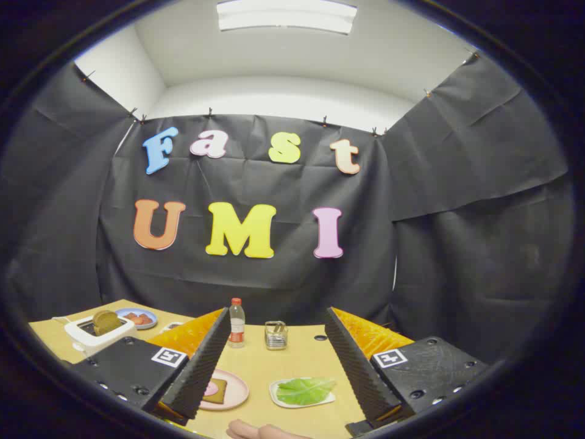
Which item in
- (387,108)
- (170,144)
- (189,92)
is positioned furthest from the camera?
(387,108)

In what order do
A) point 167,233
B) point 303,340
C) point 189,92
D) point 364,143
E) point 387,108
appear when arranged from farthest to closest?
point 387,108
point 189,92
point 364,143
point 167,233
point 303,340

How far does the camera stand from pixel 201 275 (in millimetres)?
870

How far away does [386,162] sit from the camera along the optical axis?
113.7 cm

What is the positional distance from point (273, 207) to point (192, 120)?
0.915 metres

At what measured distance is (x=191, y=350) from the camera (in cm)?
7.1

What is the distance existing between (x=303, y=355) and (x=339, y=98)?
2173 mm

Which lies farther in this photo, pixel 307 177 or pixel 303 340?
pixel 307 177

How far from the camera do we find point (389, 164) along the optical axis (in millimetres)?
1120

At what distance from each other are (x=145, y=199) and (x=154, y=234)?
0.244 meters

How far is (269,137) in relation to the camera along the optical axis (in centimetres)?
109.0

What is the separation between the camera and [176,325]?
572 mm

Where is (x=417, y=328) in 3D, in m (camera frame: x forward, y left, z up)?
(0.653, -0.618, -0.603)

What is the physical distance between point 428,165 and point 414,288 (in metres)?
0.718

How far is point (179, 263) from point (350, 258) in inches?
35.56

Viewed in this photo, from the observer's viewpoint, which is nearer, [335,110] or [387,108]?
[335,110]

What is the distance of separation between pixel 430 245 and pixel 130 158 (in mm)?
1786

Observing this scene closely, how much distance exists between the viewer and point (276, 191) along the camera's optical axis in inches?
41.04

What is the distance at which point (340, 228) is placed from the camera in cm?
103.2

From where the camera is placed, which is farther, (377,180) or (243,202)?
(377,180)

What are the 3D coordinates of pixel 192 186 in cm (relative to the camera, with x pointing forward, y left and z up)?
(96.5, 54.8, 20.8)

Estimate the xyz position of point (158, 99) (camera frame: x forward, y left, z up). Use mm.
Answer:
(1239, 1357, 1436)

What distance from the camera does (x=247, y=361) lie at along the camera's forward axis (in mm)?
441
